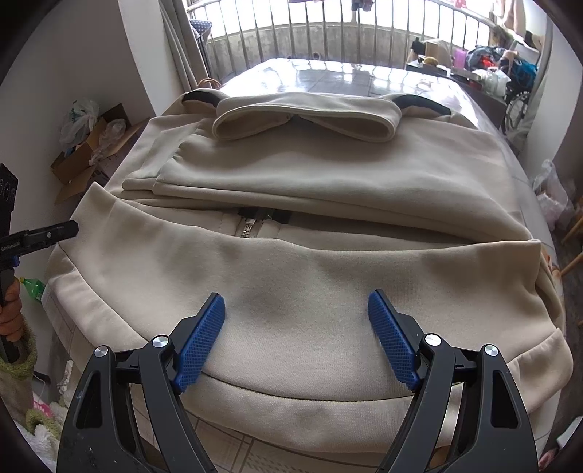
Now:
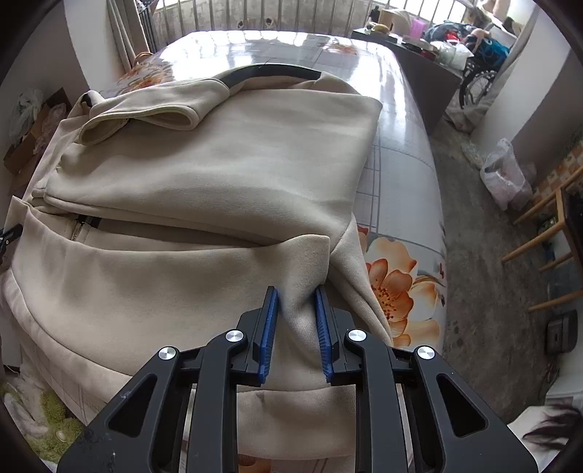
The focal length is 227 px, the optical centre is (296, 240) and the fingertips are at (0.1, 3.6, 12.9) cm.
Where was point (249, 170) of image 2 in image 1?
[464, 185]
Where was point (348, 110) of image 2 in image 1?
[485, 144]
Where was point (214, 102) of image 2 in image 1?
[397, 120]
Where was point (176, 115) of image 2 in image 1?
[370, 123]
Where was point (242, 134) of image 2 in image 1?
[434, 155]
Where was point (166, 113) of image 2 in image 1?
[357, 119]
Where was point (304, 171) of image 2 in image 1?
[489, 190]
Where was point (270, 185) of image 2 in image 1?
[488, 197]
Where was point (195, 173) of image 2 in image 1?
[434, 178]
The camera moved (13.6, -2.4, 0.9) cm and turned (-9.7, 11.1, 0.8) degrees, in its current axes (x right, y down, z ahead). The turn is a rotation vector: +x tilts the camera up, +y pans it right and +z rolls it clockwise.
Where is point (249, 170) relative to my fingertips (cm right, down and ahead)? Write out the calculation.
Same point in image 1: (464, 185)
Lens distortion: too large to triangulate
Depth by eye ≈ 14.6 cm
Right of the camera ≈ -3.2 cm
Down from the camera ≈ -4.8 cm
From the fingertips = (right, down, depth) - fingertips = (-3.2, -4.8, 14.6) - (0.1, 3.6, 12.9) = (-3.3, -8.4, 1.7) cm
Between the fingers? no
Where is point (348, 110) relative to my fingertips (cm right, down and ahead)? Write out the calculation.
Same point in image 1: (485, 144)
Lens distortion: too large to triangulate
Depth by eye ≈ 18.5 cm
Right of the camera ≈ 5.0 cm
Down from the camera ≈ -12.4 cm
From the fingertips = (right, down, depth) - fingertips = (5.0, -12.4, 18.5) - (0.1, 3.6, 12.9) = (4.9, -16.0, 5.6) cm
Between the fingers? no
